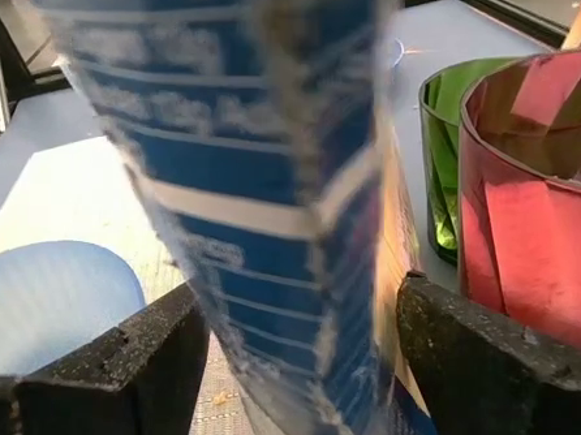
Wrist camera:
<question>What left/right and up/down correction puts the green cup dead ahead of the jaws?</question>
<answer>You point straight at the green cup after moving 9.9 cm to the right and 4.1 cm up.</answer>
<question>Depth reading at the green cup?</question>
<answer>The distance between the lens and the green cup is 24.6 cm.</answer>
